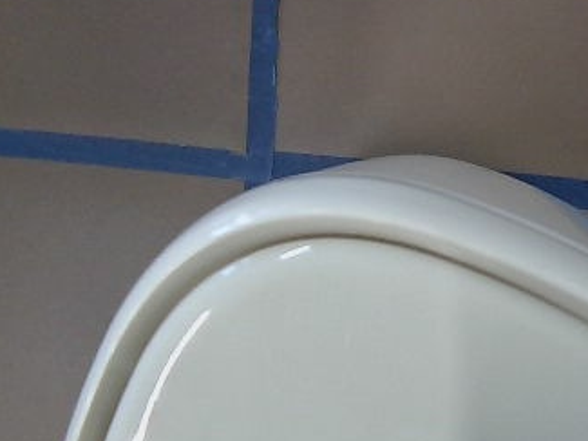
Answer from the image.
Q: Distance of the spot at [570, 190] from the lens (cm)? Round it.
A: 26
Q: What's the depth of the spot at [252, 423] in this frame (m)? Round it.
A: 0.16
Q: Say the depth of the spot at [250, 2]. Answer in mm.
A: 276
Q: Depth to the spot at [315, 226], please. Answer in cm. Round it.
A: 15
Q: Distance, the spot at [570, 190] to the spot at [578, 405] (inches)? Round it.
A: 5
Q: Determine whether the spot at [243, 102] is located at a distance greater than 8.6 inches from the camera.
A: Yes
